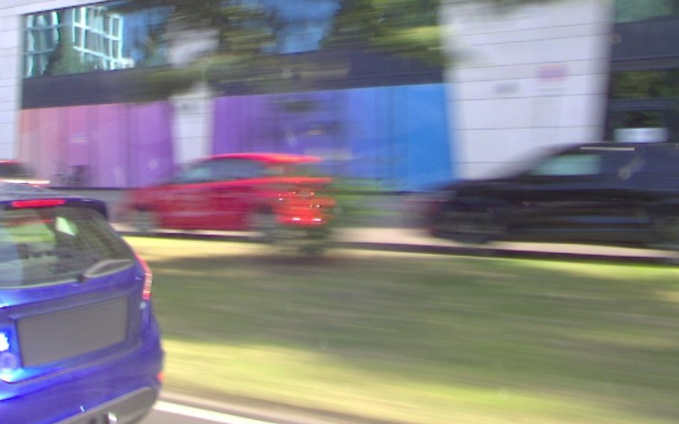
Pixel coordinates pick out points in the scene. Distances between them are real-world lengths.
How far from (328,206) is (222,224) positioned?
3.64 metres

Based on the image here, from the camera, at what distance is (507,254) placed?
1126 centimetres

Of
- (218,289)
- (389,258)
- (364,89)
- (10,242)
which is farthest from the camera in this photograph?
(364,89)

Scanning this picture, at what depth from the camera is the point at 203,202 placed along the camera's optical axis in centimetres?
1215

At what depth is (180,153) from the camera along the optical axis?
2548 centimetres

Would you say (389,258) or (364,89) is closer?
(389,258)

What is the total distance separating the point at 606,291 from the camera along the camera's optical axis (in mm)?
7952

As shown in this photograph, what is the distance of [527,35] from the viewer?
20796mm

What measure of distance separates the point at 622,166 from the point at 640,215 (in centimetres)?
167

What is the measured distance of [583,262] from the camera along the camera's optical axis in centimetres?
1049

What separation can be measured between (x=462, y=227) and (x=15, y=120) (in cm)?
2375

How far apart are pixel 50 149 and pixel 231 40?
21405 millimetres

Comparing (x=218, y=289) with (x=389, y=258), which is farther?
(x=389, y=258)

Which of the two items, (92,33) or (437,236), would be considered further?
(92,33)

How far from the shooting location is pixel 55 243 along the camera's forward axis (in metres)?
2.73

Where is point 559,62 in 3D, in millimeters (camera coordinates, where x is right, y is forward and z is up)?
(5745, 20537, 3840)

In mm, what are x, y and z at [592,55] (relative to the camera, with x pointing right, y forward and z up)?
(6463, 20221, 3944)

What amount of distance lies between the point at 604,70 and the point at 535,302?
14.4 metres

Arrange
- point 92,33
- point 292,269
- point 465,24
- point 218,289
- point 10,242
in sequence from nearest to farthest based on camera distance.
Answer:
point 10,242, point 218,289, point 292,269, point 465,24, point 92,33

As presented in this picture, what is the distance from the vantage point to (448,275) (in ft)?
27.9

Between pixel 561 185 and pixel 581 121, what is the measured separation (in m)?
11.1

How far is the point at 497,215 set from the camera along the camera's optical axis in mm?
10427

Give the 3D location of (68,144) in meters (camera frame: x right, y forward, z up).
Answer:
(-10.59, 27.74, 2.52)
